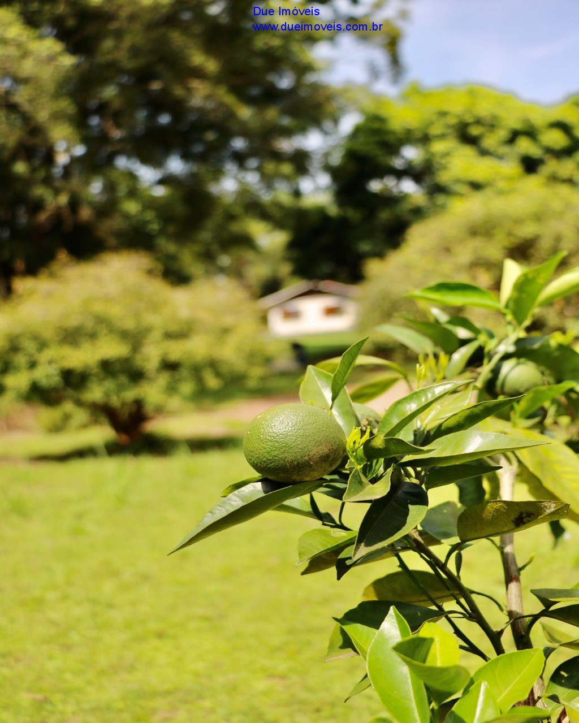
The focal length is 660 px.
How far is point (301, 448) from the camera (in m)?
0.71
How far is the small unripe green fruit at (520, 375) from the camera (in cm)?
113.1
